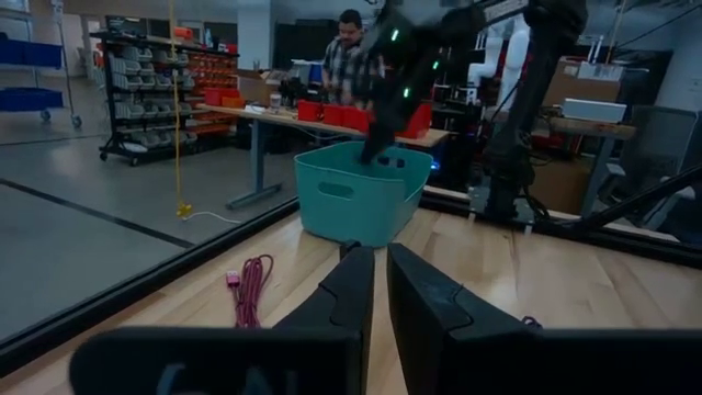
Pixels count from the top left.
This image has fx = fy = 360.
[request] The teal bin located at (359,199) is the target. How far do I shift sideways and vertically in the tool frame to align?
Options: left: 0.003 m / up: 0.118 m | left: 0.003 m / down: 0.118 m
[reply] left: 0.003 m / down: 0.118 m
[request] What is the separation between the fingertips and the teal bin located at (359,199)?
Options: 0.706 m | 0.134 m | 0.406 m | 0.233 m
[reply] 0.406 m
